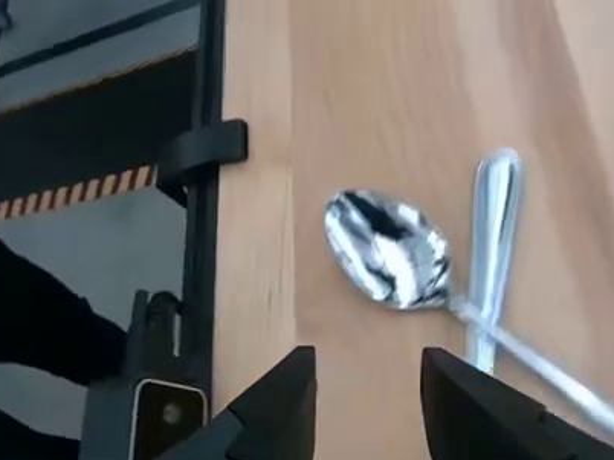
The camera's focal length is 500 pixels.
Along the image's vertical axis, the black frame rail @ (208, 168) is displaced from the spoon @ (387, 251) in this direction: up.
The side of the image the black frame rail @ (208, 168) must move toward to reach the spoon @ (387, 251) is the right.
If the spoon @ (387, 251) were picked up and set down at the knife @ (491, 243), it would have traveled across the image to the right.
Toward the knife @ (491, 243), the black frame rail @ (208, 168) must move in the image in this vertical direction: down.
